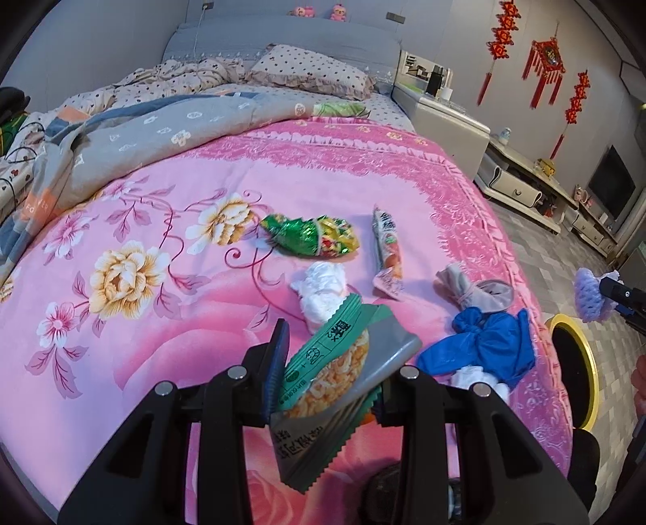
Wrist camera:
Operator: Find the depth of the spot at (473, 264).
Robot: 0.301 metres
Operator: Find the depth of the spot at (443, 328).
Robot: 0.223 metres
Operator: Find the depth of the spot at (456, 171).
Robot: 0.520 metres
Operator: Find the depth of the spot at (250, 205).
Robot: 0.315 metres
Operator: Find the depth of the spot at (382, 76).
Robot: 1.420 metres
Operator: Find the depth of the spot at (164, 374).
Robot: 0.150 metres
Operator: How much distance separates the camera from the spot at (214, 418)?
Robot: 0.053 metres
